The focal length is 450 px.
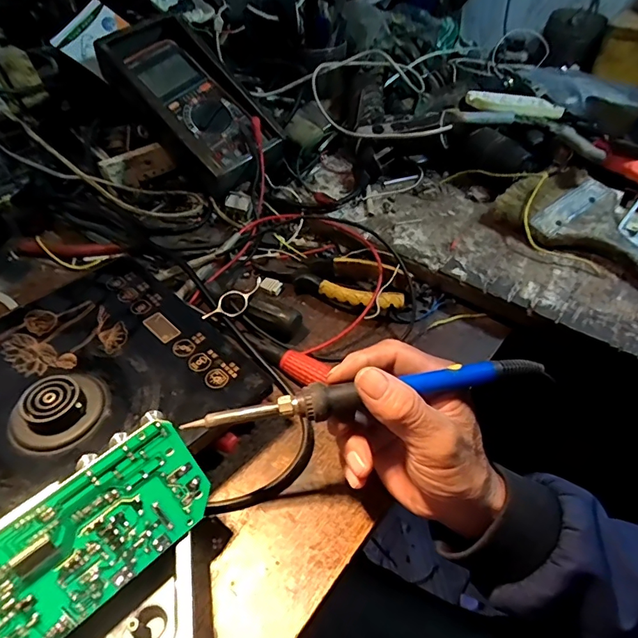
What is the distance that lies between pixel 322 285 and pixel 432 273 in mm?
106

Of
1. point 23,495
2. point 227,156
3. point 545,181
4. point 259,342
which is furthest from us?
point 227,156

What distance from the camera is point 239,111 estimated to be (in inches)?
20.56

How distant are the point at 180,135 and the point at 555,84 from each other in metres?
0.520

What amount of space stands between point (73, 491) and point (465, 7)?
0.997 m

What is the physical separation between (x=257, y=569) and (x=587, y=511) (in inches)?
8.35

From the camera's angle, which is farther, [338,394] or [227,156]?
[227,156]

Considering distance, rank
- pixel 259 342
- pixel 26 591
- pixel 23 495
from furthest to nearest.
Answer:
pixel 259 342, pixel 23 495, pixel 26 591

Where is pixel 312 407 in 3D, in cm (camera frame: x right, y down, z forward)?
(-0.3, 5.0, 25.6)

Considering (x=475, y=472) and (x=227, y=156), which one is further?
(x=227, y=156)

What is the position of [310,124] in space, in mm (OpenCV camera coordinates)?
(-11, -253, 587)

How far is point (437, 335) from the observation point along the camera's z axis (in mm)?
412

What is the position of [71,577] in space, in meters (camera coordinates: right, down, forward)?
(-0.125, 0.131, 0.228)

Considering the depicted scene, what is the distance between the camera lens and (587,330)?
0.374 meters

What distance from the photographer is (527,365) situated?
273mm

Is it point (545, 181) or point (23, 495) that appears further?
point (545, 181)

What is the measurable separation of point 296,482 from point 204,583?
0.083 m

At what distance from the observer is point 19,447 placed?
27.7 centimetres

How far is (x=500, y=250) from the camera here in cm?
44.2

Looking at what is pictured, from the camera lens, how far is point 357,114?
549mm

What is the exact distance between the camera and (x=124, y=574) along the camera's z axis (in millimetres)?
243

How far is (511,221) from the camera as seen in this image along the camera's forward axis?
0.453 m

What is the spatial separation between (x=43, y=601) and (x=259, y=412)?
138mm
